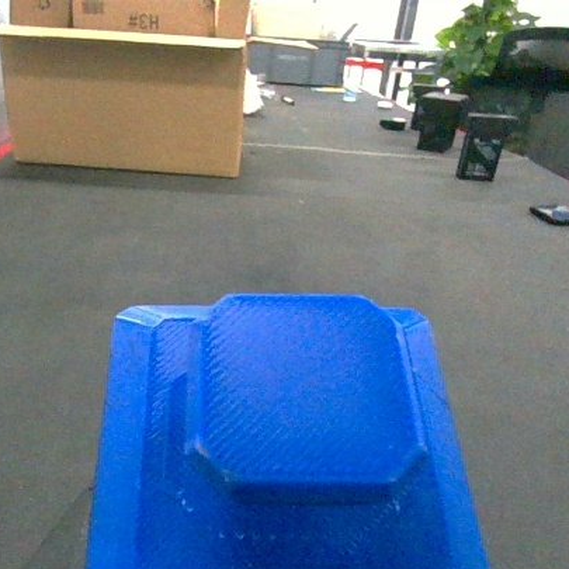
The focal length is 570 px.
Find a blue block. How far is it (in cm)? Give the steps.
Position in the image: (284, 519)
Edges: (96, 481), (466, 483)
Size in the image = sqrt((466 - 96)^2 + (483 - 481)^2) = 370 px
Physical size: about 4.4 cm
Depth = focal length * physical size / size in the image = 570 * 4.4 / 370 = 6.8 cm
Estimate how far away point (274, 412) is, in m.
0.063
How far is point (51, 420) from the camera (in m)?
0.458
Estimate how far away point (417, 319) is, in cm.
7.3
